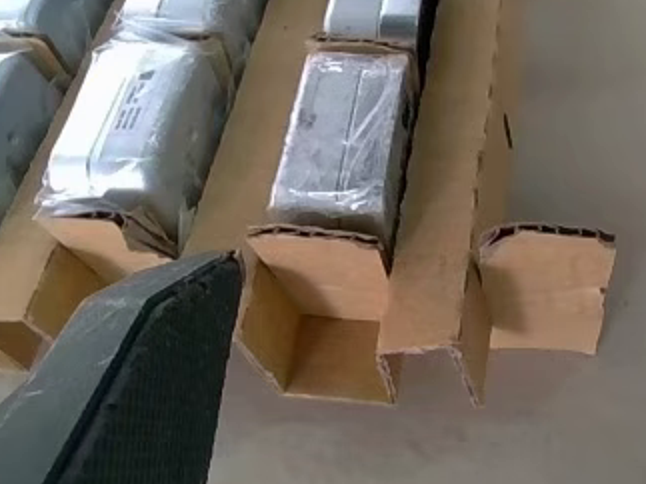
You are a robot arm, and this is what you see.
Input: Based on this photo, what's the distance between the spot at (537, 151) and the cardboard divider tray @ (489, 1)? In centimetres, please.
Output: approx 4.0 cm
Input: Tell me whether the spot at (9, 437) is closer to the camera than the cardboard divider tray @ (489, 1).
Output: yep
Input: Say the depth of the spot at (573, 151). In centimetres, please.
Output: Around 19.6 cm.
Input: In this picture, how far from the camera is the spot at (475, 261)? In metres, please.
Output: It's 0.150 m away.
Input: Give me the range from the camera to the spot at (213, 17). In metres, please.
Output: It's about 0.188 m away.
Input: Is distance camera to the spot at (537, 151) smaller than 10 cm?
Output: nope
